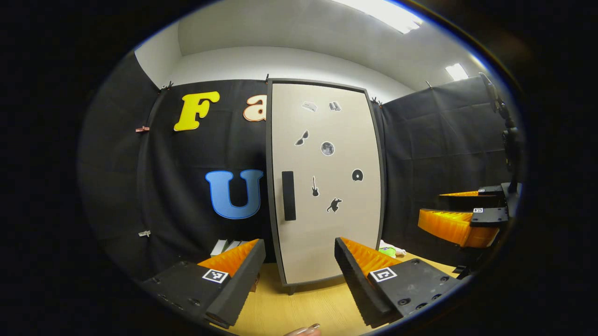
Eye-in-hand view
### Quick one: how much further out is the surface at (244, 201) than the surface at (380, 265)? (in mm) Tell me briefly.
I'd say 550 mm.

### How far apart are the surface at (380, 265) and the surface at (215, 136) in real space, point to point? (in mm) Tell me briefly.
Close to 721 mm.

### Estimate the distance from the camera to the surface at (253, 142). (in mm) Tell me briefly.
The depth is 627 mm.

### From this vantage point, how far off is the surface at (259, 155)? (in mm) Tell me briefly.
631 mm.

